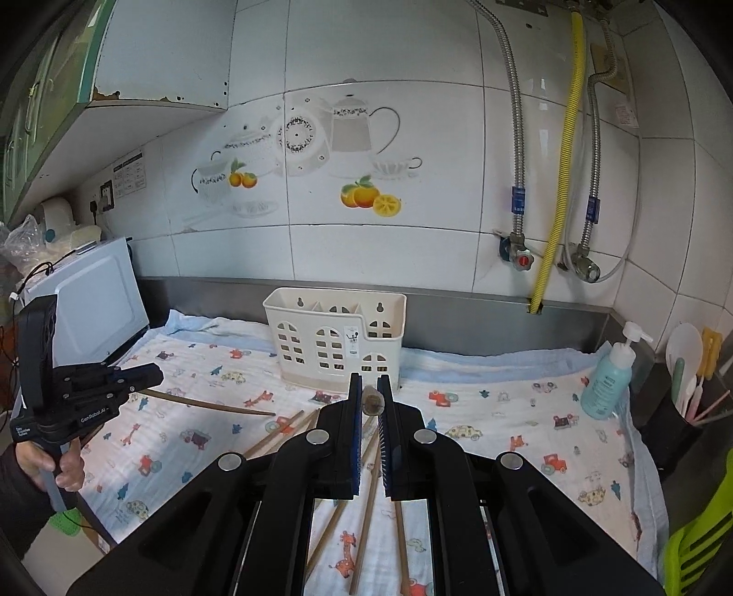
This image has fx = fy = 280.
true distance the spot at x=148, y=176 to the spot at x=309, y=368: 612 millimetres
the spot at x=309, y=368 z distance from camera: 414 millimetres
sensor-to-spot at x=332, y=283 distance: 521 millimetres
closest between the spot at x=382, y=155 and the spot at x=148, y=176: The spot at x=382, y=155
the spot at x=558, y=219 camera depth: 356 millimetres
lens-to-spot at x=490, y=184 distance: 385 millimetres
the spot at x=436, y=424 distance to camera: 361 millimetres
